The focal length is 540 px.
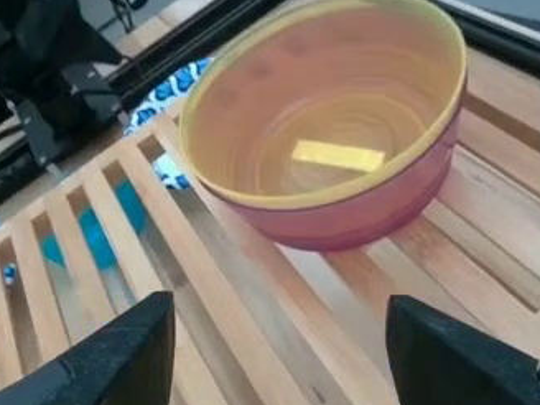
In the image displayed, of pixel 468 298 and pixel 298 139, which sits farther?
pixel 298 139

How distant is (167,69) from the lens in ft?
2.206

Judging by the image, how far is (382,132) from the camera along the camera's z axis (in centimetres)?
25.0

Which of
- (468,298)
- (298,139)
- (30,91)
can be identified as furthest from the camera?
(30,91)

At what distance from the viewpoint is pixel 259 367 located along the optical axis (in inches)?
8.44

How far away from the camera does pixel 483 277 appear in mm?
209

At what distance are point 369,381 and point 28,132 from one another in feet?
1.974

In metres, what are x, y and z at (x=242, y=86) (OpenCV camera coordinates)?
(-0.014, -0.056, 0.262)

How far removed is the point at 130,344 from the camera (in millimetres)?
79

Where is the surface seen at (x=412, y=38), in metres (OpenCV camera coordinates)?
(0.061, -0.071, 0.239)

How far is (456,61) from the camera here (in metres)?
0.206

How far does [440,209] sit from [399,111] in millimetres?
50

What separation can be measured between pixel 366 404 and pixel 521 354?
12.7 cm

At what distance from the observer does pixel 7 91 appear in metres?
0.592

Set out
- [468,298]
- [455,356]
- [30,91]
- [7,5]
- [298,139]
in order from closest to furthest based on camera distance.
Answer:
[455,356], [468,298], [298,139], [7,5], [30,91]

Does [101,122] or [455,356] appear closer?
[455,356]

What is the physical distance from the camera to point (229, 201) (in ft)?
0.663

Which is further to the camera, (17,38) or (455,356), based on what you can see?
(17,38)

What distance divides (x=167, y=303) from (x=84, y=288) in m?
0.196

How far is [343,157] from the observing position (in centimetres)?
24.9

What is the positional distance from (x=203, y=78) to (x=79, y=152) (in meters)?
0.437

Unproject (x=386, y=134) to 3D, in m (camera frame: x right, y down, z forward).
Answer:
(0.052, -0.031, 0.249)

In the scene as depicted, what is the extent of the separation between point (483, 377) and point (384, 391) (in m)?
0.132
